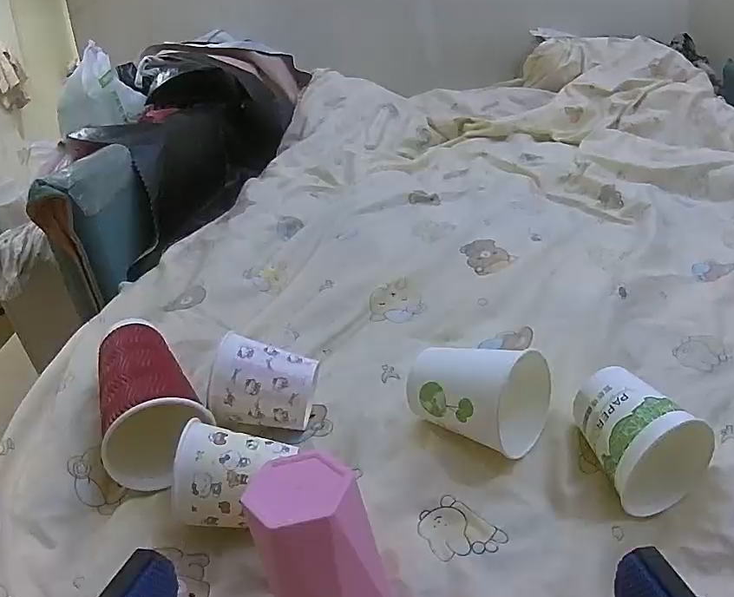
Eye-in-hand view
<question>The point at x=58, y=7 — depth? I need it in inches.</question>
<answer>111.3 inches.</answer>
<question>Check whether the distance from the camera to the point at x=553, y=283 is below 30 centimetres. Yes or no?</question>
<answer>No.</answer>
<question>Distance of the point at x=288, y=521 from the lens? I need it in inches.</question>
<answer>8.2 inches.</answer>
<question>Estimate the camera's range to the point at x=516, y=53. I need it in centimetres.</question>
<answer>155.5 centimetres.</answer>
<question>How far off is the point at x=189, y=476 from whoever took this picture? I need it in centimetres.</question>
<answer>28.6 centimetres.</answer>
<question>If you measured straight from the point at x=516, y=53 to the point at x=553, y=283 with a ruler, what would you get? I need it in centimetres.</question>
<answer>134.3 centimetres.</answer>
